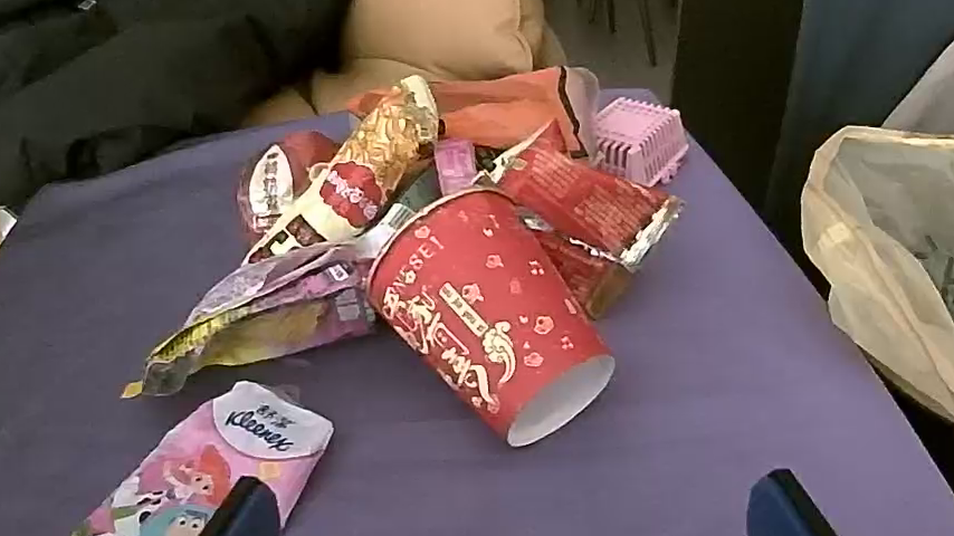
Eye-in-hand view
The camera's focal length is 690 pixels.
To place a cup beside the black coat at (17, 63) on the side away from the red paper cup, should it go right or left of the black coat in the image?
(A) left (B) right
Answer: (A)
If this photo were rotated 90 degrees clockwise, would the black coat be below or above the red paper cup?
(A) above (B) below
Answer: (A)
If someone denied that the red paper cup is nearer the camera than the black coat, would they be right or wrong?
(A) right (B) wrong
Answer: (B)
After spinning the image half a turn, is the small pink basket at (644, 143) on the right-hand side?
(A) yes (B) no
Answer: (B)
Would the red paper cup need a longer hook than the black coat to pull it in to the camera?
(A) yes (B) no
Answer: (B)
